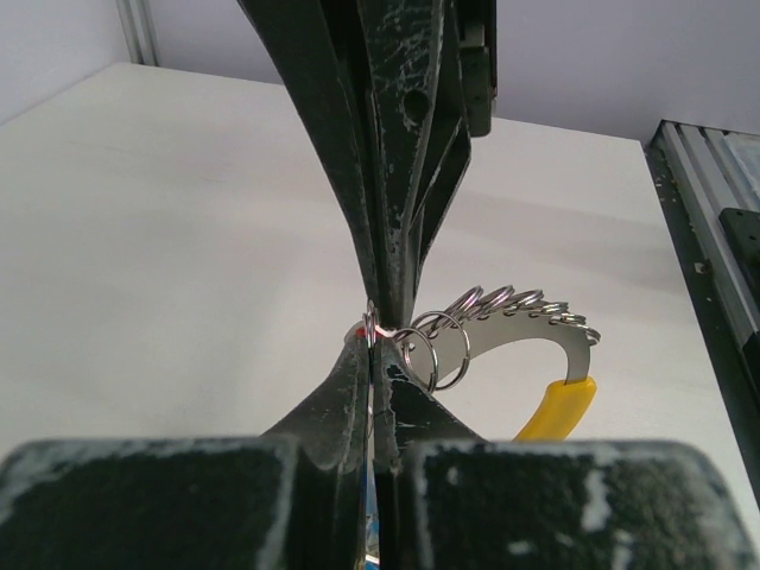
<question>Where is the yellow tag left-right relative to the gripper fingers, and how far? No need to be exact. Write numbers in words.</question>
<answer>seven centimetres right</answer>
